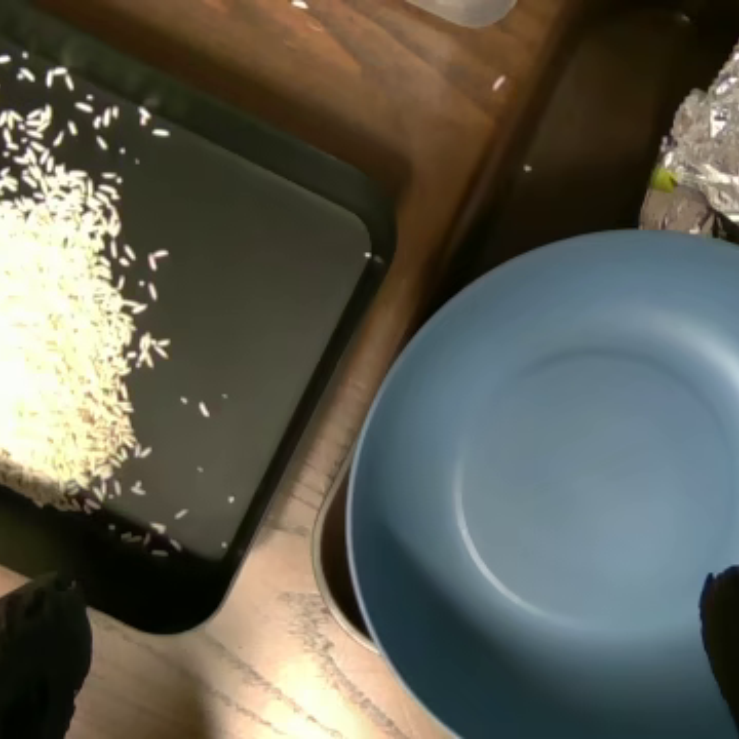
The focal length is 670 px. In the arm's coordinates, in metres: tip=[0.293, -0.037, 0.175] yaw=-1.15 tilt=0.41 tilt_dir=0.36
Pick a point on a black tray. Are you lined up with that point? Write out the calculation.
Black tray: at (265, 214)
Going straight down, the gripper lands at: (378, 447)
Error right in the picture ≈ -0.047 m
Error up in the picture ≈ 0.089 m
Picture right, in the arm's axes = (cos(yaw), sin(yaw)) = (cos(-1.15), sin(-1.15)) = (0.408, -0.913)
Picture up, in the arm's axes = (-sin(yaw), cos(yaw)) = (0.913, 0.408)
Move = error right × picture right + error up × picture up = -0.047 × (0.408, -0.913) + 0.089 × (0.913, 0.408) = (0.062, 0.079) m
New position = tip + move = (0.293, -0.037) + (0.062, 0.079) = (0.355, 0.042) m
Distance to move = √(0.062² + 0.079²) = 0.100 m
Lined up (within 0.02 m)? 0.100 ≥ 0.02, so no
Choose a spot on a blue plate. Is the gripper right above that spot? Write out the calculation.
Blue plate: at (639, 432)
Going straight down, the gripper lands at: (378, 447)
Error right in the picture ≈ 0.109 m
Error up in the picture ≈ 0.001 m
Picture right, in the arm's axes = (cos(yaw), sin(yaw)) = (cos(-1.15), sin(-1.15)) = (0.408, -0.913)
Picture up, in the arm's axes = (-sin(yaw), cos(yaw)) = (0.913, 0.408)
Move = error right × picture right + error up × picture up = 0.109 × (0.408, -0.913) + 0.001 × (0.913, 0.408) = (0.045, -0.099) m
New position = tip + move = (0.293, -0.037) + (0.045, -0.099) = (0.338, -0.136) m
Distance to move = √(0.045² + (-0.099)²) = 0.109 m
Lined up (within 0.02 m)? 0.109 ≥ 0.02, so no
